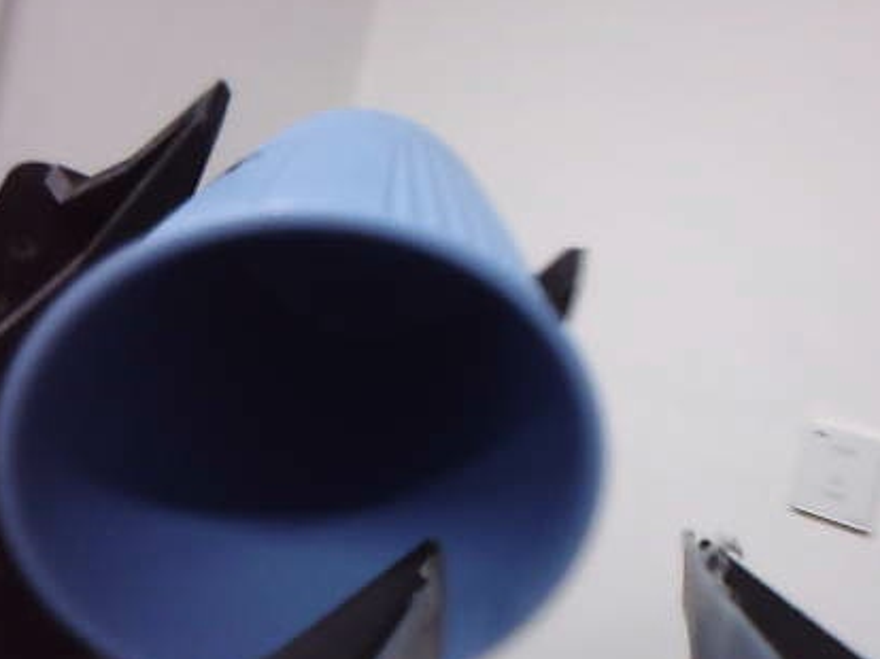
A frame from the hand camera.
Question: lateral offset of the ribbed blue plastic cup from the gripper fingers (centimetres)? Format: JSON Count right as positive.
Answer: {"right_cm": -5.4}

Question: By how much should the gripper move forward to bring its tips level with the ribbed blue plastic cup (centimetres)? Format: JSON
Answer: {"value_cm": 7.3}

